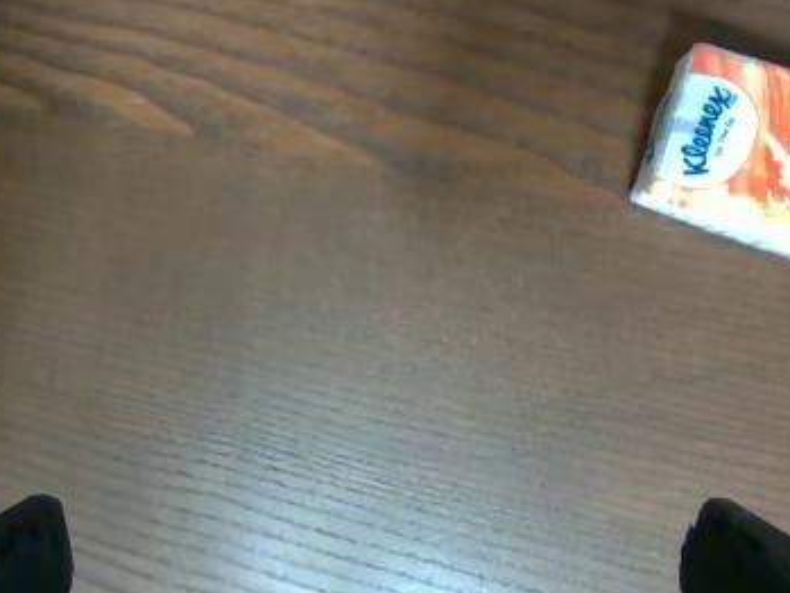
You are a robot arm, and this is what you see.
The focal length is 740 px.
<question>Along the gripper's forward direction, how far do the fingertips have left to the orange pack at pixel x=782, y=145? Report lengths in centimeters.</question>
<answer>around 15.4 centimeters</answer>
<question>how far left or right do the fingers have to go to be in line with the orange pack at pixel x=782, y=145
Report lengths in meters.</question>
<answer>right by 0.129 meters</answer>
